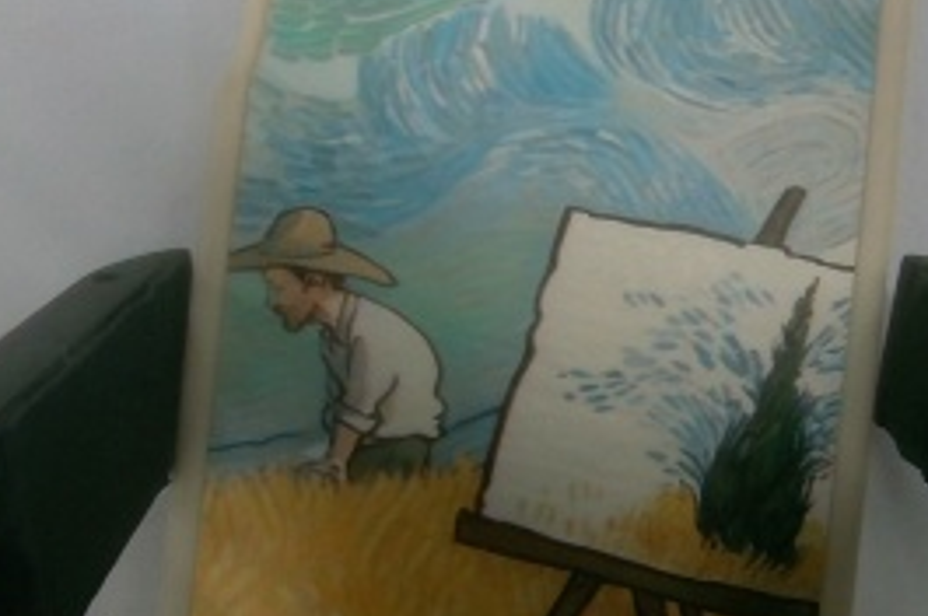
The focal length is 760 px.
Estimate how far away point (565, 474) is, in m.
0.077
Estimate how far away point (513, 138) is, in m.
0.078
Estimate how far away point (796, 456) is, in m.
0.077
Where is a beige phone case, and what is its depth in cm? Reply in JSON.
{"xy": [544, 271], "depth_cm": 7.7}
